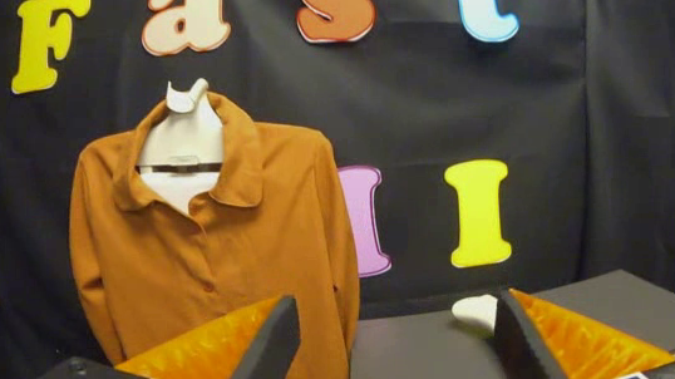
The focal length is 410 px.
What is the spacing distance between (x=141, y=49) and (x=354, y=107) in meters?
0.566

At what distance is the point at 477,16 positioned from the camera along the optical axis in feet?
2.945

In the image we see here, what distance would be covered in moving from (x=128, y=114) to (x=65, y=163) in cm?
23.3

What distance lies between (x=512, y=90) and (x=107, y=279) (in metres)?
0.969

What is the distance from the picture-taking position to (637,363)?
0.265 ft

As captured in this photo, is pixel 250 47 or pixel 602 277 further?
pixel 250 47

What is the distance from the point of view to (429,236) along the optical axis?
0.947m

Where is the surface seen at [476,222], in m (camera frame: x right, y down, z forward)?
(0.327, 0.099, 0.945)

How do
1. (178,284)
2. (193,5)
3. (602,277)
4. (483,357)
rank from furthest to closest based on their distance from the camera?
1. (193,5)
2. (602,277)
3. (178,284)
4. (483,357)

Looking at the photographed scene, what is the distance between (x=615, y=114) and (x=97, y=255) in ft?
3.768

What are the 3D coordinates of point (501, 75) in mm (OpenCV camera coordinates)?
(401, -314, 916)

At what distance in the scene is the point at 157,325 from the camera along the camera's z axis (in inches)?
20.46

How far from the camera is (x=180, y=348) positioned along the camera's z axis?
11.4 centimetres

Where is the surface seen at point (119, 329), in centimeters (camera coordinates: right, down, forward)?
(-32.5, 24.8, 51.3)

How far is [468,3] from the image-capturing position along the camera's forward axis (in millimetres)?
896

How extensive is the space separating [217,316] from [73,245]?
0.812 feet

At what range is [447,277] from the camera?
95.9 cm

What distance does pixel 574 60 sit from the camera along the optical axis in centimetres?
91.2

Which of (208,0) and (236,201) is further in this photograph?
(208,0)

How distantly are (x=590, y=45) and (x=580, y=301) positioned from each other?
0.805 m

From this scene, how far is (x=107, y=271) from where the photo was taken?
51.5 cm

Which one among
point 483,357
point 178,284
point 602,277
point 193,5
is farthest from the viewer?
point 193,5

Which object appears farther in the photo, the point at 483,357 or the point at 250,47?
the point at 250,47
